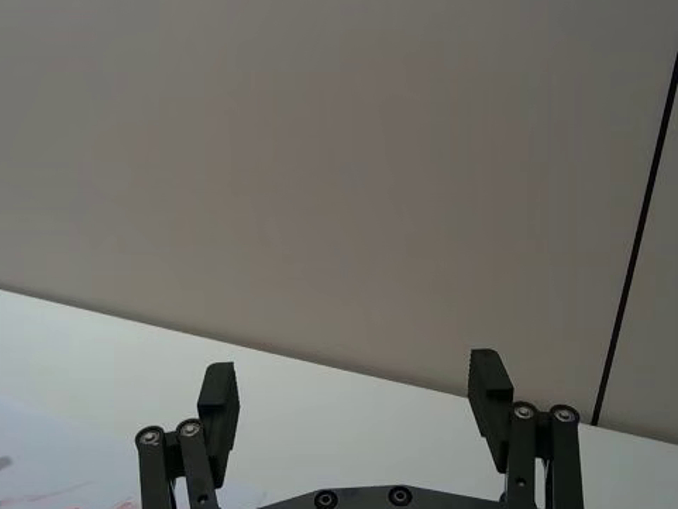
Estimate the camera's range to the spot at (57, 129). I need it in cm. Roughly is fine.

Around 51 cm.

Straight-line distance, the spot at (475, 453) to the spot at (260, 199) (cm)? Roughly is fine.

Around 26 cm.

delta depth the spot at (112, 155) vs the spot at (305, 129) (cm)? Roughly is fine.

Around 8 cm.

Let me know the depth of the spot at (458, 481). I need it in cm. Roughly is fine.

Around 39 cm.

